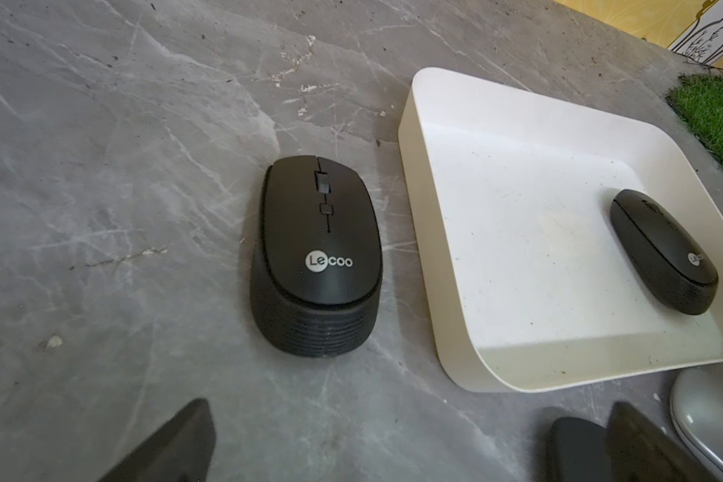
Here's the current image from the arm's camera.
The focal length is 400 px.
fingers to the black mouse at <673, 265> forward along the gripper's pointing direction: 6.8 in.
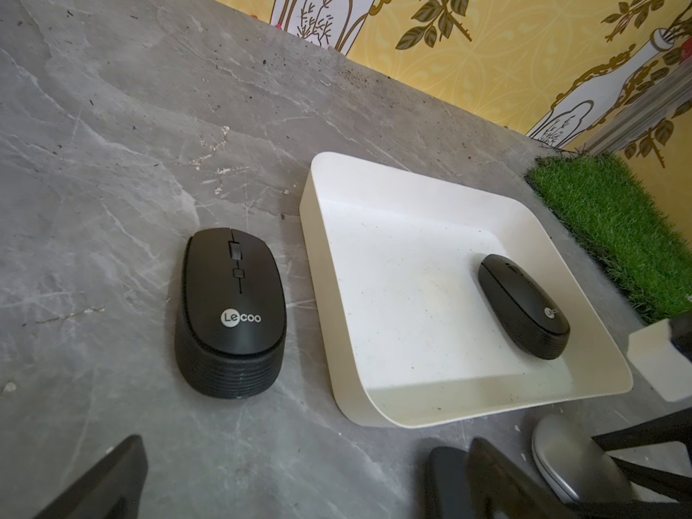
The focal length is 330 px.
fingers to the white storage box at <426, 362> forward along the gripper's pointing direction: 4.9 in.
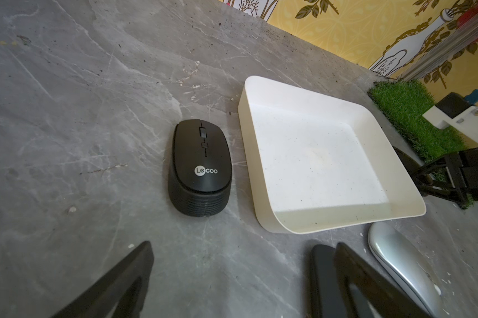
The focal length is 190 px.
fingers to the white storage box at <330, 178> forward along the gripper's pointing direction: 6.4 in.
